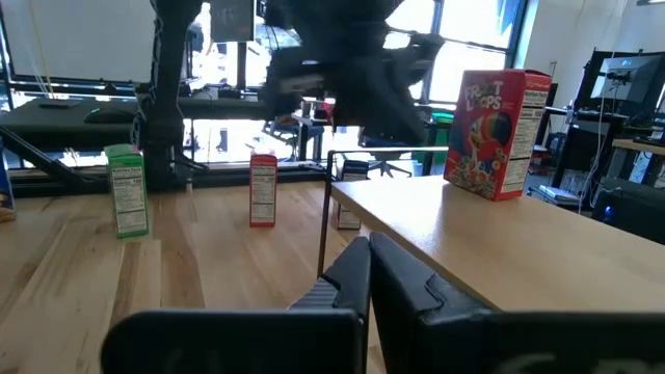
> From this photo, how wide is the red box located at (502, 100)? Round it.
about 8 centimeters
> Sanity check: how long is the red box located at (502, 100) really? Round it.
about 12 centimeters
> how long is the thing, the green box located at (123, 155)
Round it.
about 13 centimeters
